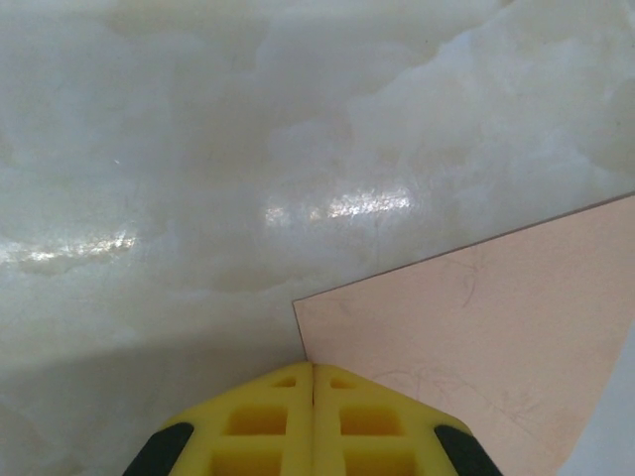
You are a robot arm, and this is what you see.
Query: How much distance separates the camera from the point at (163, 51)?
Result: 7.7 cm from the camera.
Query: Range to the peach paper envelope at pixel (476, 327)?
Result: It's 10.5 cm away.
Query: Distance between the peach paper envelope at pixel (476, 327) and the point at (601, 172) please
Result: Somewhere around 5.9 cm.
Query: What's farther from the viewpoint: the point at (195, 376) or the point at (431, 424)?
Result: The point at (195, 376) sits farther back.
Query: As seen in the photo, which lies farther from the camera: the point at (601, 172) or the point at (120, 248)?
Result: The more distant is the point at (601, 172).
